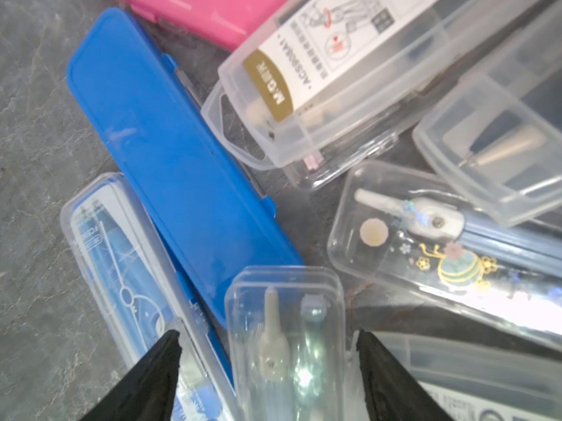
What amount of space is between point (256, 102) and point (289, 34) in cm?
2.2

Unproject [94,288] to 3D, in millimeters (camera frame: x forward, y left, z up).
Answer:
(125, 103, -41)

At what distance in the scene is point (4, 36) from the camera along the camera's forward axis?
141mm

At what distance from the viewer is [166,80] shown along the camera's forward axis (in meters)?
0.11

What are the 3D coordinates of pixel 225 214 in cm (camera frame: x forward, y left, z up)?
(10.4, 2.5, -0.2)

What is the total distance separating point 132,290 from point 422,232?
138 mm

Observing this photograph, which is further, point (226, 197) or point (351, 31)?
point (226, 197)

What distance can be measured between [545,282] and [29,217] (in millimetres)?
272

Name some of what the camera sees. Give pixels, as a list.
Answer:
- clear compass case (319, 70)

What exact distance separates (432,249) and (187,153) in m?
0.11

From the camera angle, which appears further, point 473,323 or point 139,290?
point 139,290

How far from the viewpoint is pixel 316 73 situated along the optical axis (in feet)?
0.24

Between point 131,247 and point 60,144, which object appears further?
point 60,144

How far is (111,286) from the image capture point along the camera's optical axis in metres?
0.12

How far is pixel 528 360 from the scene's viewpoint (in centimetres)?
9.1

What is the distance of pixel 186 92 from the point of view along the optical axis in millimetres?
110

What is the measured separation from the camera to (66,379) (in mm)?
157

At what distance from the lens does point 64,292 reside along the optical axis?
151 mm
